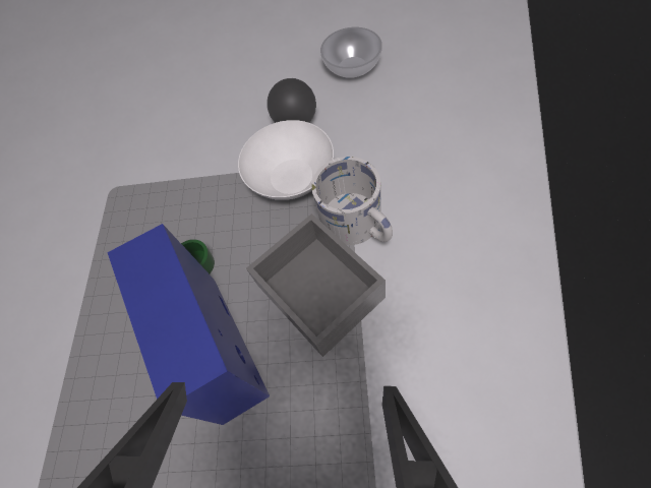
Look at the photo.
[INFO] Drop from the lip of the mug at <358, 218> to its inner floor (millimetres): 64
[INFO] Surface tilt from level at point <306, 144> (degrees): 47
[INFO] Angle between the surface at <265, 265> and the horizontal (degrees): 89
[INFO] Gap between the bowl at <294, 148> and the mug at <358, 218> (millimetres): 5
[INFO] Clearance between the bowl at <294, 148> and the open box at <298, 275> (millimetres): 35
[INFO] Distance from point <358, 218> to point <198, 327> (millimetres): 196
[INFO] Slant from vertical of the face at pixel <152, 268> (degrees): 90
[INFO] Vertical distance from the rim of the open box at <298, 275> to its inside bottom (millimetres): 44
